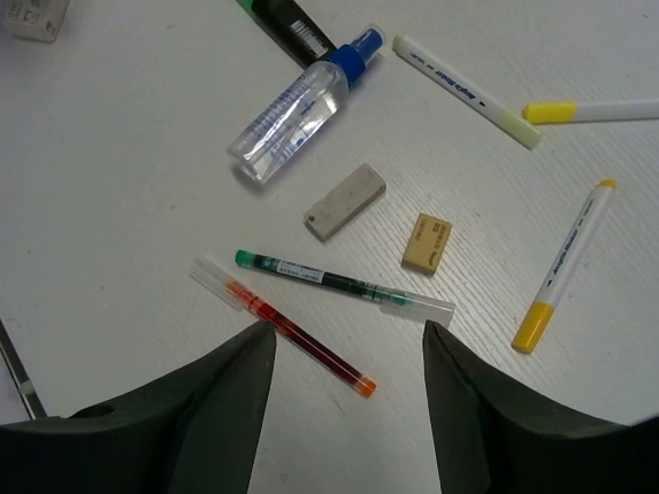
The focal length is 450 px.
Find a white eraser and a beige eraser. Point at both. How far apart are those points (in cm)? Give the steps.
White eraser: at (362, 186), depth ≈ 29.0 cm
Beige eraser: at (429, 236), depth ≈ 27.8 cm
Difference in the image plane ≈ 5.3 cm
Depth difference = 29.0 - 27.8 = 1.2 cm
Total distance = sqrt(difference in the image plane^2 + depth difference^2) = sqrt(5.3^2 + 1.2^2) = 5.4 cm
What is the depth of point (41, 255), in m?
0.303
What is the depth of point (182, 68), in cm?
32.6
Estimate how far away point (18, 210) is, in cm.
31.1
